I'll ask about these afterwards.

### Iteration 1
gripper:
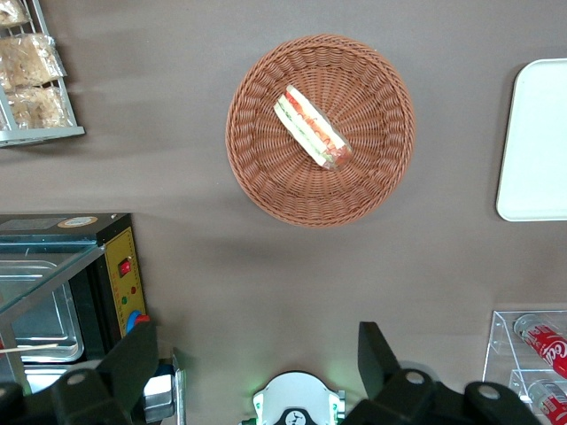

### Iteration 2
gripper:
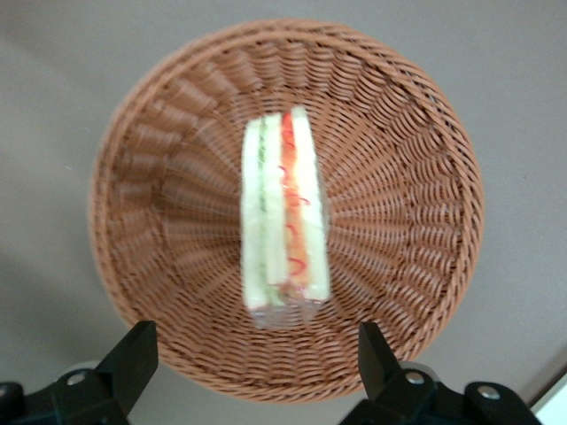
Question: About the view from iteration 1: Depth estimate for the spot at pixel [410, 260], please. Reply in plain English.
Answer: The range from the camera to the spot at pixel [410, 260] is 64.9 centimetres.


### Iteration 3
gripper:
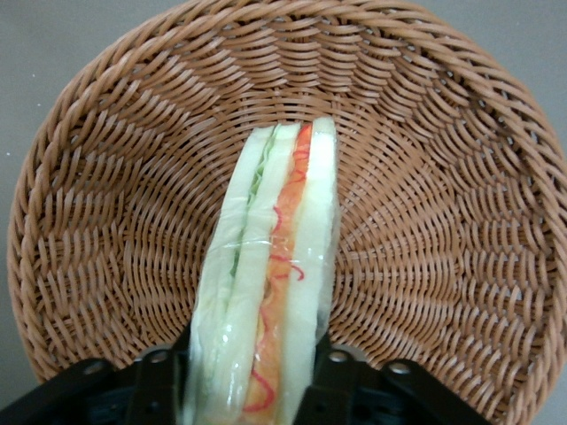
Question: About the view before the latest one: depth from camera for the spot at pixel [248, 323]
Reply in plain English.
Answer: The depth of the spot at pixel [248, 323] is 31.5 centimetres.

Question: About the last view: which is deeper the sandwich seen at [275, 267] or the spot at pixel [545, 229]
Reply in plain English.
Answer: Depth comparison of the sandwich seen at [275, 267] and the spot at pixel [545, 229]: the farther is the spot at pixel [545, 229].

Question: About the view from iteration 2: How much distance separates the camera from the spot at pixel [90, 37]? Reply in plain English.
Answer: The estimated depth of the spot at pixel [90, 37] from the camera is 28.0 centimetres.

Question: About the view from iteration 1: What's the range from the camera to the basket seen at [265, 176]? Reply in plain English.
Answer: The distance from the camera to the basket seen at [265, 176] is 59.5 centimetres.

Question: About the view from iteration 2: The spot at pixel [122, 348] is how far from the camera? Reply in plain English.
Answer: The spot at pixel [122, 348] sits 12.3 centimetres from the camera.

